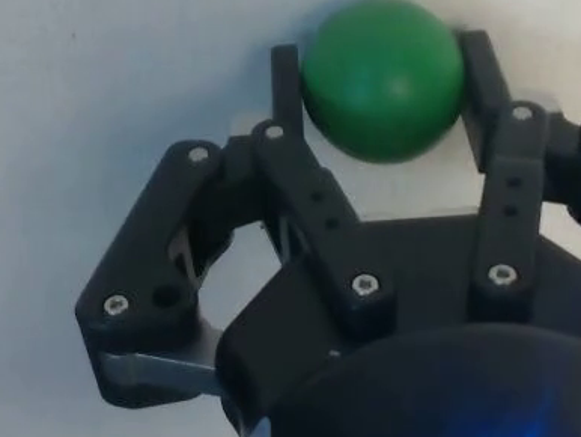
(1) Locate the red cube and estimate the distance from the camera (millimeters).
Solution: Not in this picture.
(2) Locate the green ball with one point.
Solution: 381,77
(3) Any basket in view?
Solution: Nope.
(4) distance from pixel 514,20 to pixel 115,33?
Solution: About 112 millimeters.
